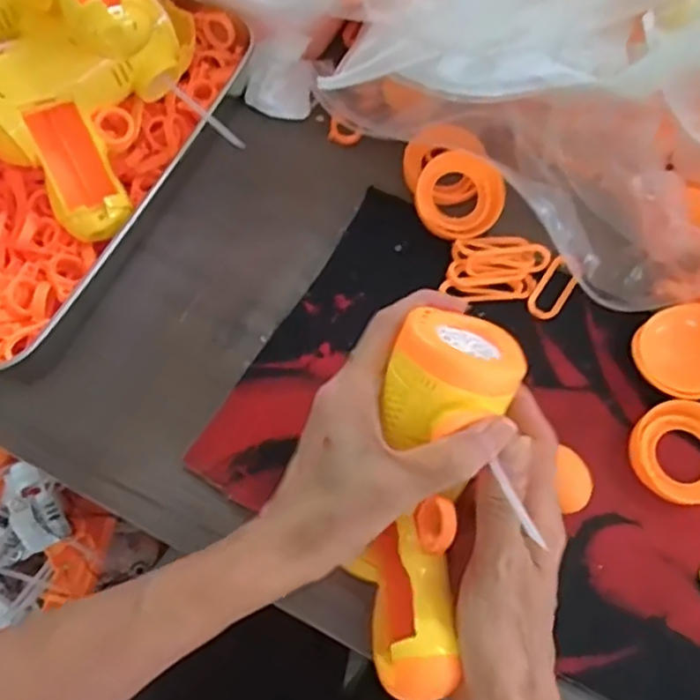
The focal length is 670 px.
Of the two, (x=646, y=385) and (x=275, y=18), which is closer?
(x=646, y=385)

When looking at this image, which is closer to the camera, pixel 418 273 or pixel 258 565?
pixel 258 565

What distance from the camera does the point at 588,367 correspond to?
42.2 cm

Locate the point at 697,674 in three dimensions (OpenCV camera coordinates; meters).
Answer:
(0.179, 0.167, 0.345)

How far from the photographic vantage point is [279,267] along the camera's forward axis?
448 mm

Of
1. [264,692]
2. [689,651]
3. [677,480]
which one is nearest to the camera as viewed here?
[689,651]

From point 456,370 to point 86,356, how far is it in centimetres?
24.6

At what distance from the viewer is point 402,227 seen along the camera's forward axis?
0.462 metres

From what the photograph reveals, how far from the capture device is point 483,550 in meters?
0.280

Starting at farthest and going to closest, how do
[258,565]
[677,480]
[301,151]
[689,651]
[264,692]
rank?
[301,151]
[264,692]
[677,480]
[689,651]
[258,565]

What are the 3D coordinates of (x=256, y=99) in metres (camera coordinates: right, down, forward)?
(-0.069, -0.186, 0.500)

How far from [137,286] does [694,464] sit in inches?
14.27

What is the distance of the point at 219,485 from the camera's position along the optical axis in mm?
384

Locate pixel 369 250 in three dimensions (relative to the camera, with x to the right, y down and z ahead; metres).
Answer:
(0.013, -0.067, 0.452)

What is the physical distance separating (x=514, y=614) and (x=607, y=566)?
131mm

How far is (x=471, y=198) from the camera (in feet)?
1.524

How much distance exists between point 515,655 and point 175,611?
0.144 metres

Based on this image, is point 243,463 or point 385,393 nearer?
point 385,393

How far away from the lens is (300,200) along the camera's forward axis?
0.469 metres

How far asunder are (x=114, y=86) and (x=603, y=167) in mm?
315

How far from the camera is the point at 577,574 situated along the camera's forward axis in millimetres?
373

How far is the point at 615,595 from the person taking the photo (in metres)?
0.367

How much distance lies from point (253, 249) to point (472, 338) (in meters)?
0.204
